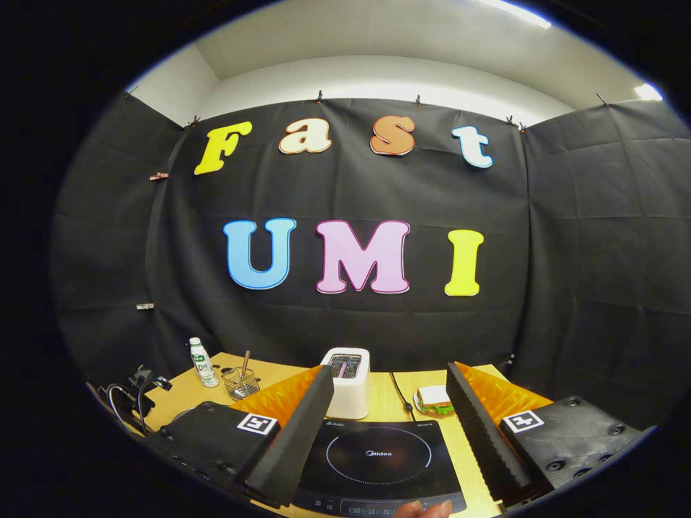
(1) For the surface at (282, 133) and the surface at (540, 272), whose distance to the camera is larger?
Solution: the surface at (282, 133)
(2) closer one? the surface at (502, 313) / the surface at (568, 378)
Solution: the surface at (568, 378)
(3) What's the depth of the surface at (574, 220) in this frame?
Solution: about 657 mm
(4) Estimate how far the surface at (238, 326) lies from the surface at (282, 133) in the physical scene.
Solution: about 1047 mm
